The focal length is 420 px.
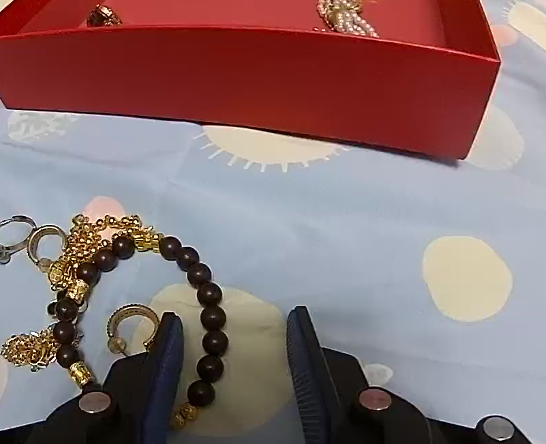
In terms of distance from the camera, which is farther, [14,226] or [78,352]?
[14,226]

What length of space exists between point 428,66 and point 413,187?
0.049 m

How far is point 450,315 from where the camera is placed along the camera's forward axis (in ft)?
0.422

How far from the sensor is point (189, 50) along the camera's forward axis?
0.478 ft

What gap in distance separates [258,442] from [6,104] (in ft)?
0.691

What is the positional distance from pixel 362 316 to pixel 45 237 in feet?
0.399

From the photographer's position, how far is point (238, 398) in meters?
0.115

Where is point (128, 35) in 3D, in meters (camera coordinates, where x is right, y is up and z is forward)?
(-0.054, 0.072, 0.144)

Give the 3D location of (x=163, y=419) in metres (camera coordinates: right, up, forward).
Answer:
(-0.024, -0.045, 0.085)

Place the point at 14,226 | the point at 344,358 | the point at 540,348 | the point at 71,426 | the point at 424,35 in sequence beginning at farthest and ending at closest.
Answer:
the point at 424,35 > the point at 14,226 > the point at 540,348 > the point at 344,358 > the point at 71,426

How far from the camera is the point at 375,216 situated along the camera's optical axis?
5.92 inches

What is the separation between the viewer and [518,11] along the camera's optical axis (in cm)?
24.4

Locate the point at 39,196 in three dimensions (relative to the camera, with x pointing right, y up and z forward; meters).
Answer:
(-0.099, 0.011, 0.159)

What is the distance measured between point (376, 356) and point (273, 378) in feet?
0.106

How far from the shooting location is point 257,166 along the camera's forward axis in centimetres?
16.4

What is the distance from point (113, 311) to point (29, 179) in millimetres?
82

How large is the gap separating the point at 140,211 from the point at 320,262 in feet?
0.228

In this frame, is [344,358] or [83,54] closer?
[344,358]

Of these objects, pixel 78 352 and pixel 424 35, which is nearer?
pixel 78 352

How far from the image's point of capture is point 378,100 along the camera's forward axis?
145mm

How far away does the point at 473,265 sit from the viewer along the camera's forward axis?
5.45 inches

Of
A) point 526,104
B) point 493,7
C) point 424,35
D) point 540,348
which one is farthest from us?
point 493,7

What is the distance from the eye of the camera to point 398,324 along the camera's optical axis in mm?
128
